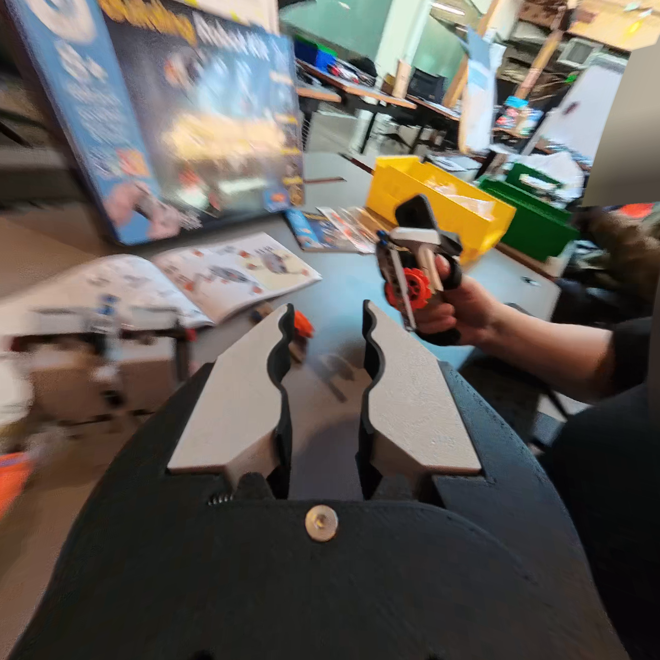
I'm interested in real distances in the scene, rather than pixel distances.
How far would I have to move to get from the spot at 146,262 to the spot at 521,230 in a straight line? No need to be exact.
Around 0.88 m, point to point.
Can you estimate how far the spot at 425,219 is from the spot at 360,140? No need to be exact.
approx 4.73 m
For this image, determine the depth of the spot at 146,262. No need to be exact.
That's 0.32 m.
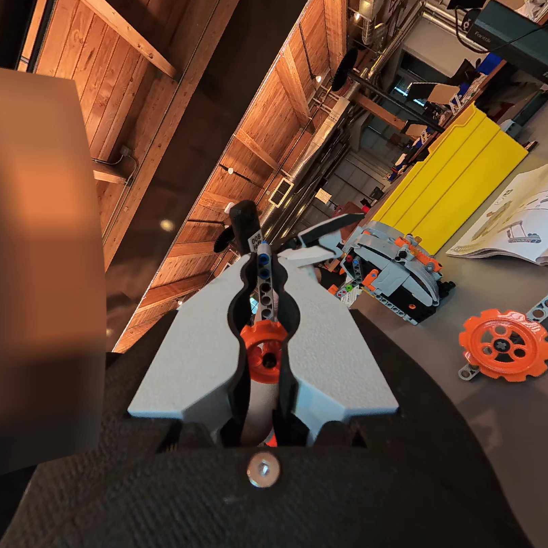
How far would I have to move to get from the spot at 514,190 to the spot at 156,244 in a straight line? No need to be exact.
Around 3.49 m, point to point.
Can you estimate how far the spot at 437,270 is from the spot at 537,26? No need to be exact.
approx 0.52 m
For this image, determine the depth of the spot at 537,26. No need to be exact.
That's 0.48 m.
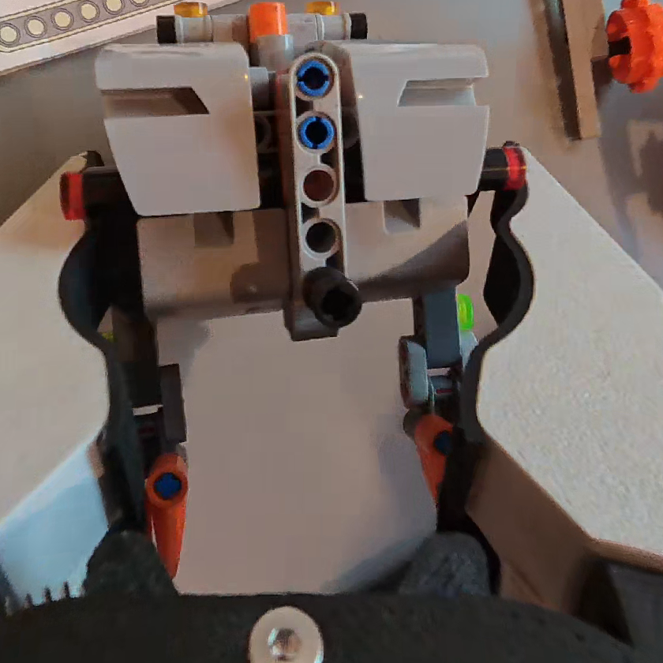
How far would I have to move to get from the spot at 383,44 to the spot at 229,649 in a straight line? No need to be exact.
Around 0.08 m, point to point.
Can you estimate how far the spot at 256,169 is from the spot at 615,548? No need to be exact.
approx 0.07 m
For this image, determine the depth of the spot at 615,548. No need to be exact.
That's 0.07 m.
